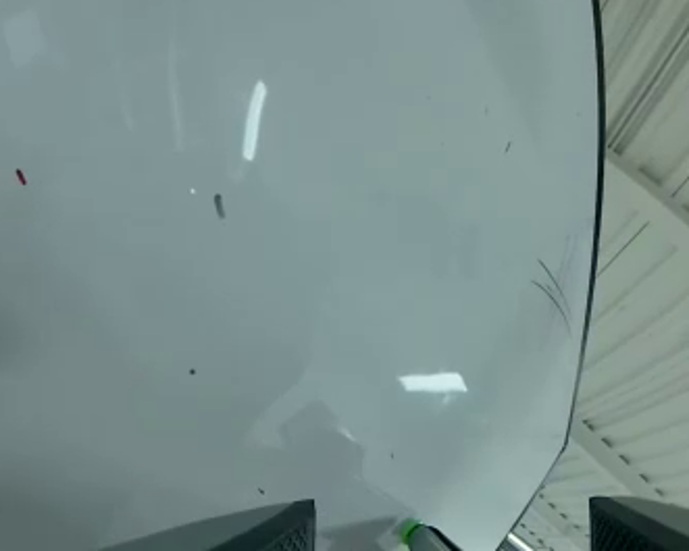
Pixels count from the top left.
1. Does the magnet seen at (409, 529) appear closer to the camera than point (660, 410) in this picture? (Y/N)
Y
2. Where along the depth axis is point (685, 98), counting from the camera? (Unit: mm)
786
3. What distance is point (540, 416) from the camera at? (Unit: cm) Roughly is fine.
41
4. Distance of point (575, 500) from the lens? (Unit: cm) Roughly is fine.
218
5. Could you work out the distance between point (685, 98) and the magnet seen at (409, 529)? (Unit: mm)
1788
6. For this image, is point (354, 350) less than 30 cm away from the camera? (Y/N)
Y
